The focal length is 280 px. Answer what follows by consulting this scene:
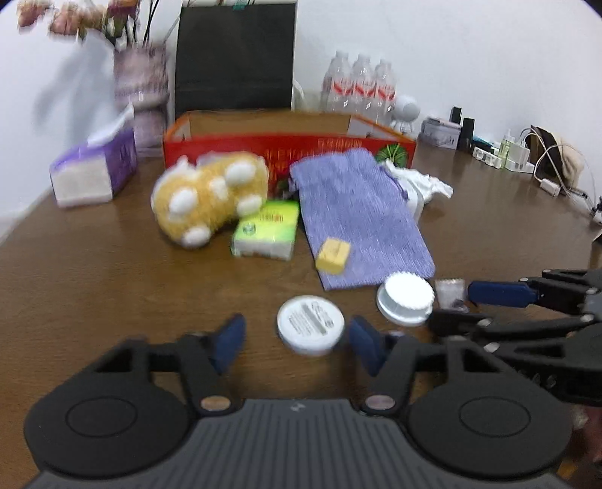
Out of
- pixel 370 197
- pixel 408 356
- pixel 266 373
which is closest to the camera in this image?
pixel 408 356

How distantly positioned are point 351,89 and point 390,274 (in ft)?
1.957

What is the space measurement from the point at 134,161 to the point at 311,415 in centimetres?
47.2

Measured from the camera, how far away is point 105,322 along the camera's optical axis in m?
0.159

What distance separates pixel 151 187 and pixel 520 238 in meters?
0.517

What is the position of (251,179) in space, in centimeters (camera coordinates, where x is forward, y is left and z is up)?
(22.1, 3.8, 5.9)

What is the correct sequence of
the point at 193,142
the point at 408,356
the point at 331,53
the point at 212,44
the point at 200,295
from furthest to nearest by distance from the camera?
the point at 331,53, the point at 212,44, the point at 193,142, the point at 200,295, the point at 408,356

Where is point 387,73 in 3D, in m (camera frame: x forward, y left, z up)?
(0.620, -0.237, 0.484)

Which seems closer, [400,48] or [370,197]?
[370,197]

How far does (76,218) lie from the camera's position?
0.889 ft

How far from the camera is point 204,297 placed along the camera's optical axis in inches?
7.45

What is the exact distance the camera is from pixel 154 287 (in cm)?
19.2

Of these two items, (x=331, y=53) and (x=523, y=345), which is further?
(x=331, y=53)

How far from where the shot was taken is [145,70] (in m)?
0.433

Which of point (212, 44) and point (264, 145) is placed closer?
point (264, 145)

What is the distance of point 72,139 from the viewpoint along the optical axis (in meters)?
0.546

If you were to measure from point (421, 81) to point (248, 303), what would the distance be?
84.7cm

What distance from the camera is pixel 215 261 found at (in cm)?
22.3

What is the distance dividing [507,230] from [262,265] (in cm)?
33.8

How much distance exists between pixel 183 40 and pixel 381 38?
52.0cm

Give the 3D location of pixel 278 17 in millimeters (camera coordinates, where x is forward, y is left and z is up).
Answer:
(438, 45, 498)

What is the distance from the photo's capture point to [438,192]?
33.0cm

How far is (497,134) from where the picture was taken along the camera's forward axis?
32.60 inches
